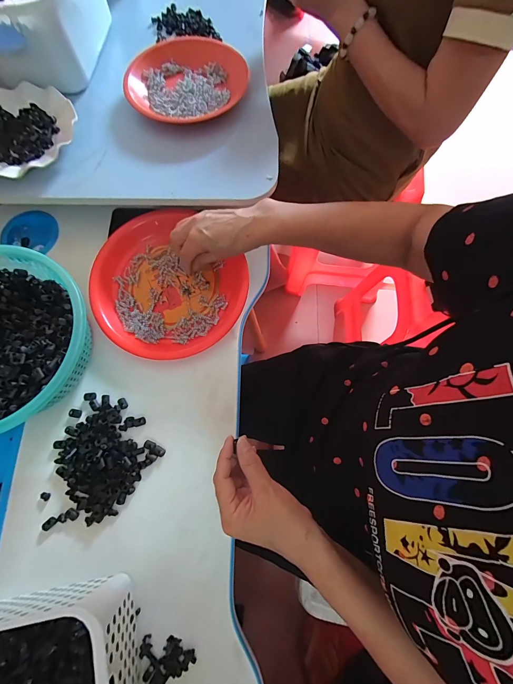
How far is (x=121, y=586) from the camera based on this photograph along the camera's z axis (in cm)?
34.5

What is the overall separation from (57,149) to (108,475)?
0.47m

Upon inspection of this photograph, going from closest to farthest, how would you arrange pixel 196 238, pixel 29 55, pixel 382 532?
pixel 382 532
pixel 196 238
pixel 29 55

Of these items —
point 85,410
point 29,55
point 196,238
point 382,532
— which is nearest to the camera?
point 382,532

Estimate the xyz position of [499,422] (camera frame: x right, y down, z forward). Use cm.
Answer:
(15.4, 5.1, 19.1)

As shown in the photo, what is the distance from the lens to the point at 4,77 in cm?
51.1

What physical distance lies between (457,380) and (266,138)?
429mm

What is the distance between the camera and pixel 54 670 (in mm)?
293

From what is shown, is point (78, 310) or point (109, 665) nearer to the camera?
point (109, 665)

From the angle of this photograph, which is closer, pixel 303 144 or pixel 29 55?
pixel 29 55

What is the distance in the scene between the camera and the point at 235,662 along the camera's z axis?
342 millimetres

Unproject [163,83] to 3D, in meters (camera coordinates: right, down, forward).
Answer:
(-0.160, -0.441, 0.513)

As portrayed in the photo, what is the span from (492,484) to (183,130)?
1.822ft

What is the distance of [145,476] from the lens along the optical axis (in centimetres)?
39.5

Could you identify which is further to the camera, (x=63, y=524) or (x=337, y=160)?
(x=337, y=160)

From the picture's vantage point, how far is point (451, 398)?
221mm

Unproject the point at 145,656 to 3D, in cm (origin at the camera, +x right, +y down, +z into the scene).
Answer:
(-12.7, 35.9, 34.3)

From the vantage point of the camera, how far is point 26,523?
1.282 feet

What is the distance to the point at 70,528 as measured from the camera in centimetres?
38.1

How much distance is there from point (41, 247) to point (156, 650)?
0.60 meters

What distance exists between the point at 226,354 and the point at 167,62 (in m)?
0.52

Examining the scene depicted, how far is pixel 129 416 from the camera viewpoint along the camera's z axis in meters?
0.42

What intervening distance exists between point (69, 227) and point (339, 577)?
61.6 cm
